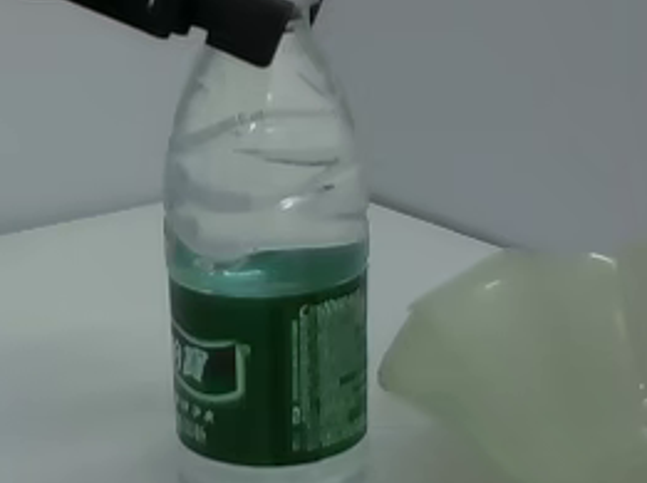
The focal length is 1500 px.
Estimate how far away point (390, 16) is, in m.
0.805
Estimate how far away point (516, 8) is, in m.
0.702
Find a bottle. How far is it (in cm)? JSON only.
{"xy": [266, 196], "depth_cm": 42.0}
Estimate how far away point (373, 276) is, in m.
0.723
